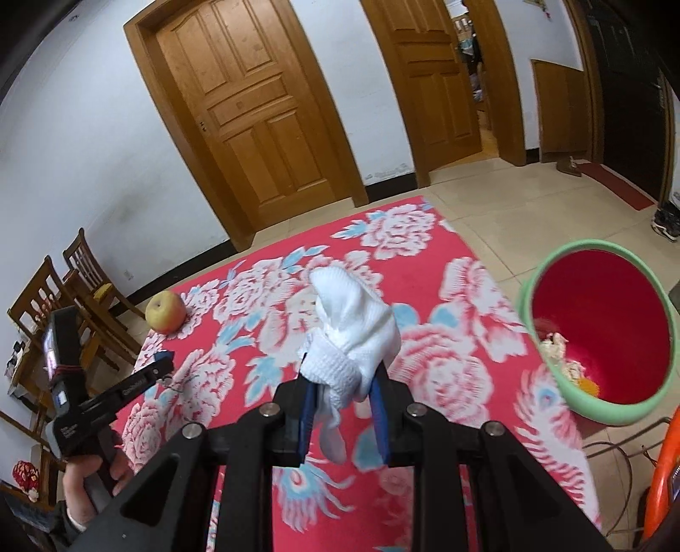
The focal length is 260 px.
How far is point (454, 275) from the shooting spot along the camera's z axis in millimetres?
262

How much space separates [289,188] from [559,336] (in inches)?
69.91

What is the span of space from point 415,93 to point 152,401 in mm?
2033

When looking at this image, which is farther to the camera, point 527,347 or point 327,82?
point 327,82

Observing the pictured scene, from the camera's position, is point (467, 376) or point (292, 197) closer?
point (467, 376)

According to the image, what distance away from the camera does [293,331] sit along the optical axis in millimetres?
283

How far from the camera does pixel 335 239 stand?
0.391 meters

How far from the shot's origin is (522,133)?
4.260ft

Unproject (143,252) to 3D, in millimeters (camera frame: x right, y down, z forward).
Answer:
(-1579, -346, 1637)

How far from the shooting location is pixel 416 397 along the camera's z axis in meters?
0.188

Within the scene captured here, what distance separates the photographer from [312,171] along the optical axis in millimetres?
1647

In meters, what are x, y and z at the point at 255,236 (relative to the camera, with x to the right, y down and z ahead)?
(-0.647, -0.451, 1.878)

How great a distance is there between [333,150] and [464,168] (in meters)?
0.986

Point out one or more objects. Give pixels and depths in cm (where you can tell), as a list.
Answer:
- bin [595,336]
- crumpled white rag [353,336]: 10.5 cm

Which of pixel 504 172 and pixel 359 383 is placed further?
pixel 504 172

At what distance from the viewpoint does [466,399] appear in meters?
0.171

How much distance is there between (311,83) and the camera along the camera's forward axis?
1081 millimetres

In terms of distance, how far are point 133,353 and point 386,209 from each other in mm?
1837
